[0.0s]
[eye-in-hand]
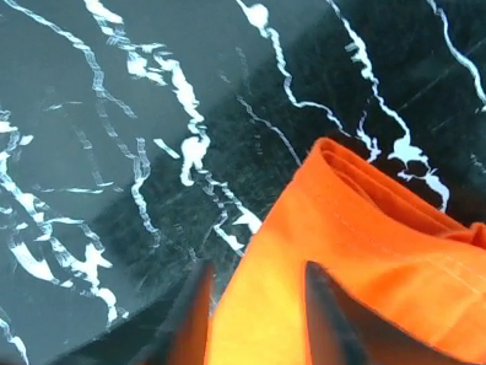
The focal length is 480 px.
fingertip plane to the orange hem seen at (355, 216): 0.014 m
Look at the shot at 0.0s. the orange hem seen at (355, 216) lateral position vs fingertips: 0.031 m to the right
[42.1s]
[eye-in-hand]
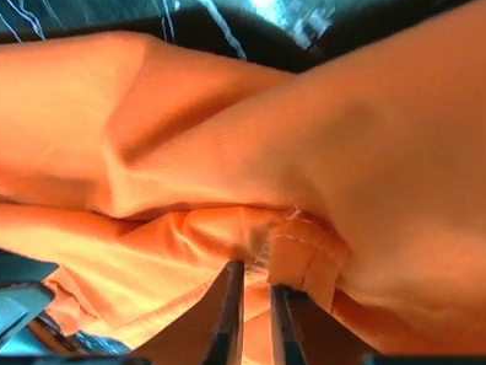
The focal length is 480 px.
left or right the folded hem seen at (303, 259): Right
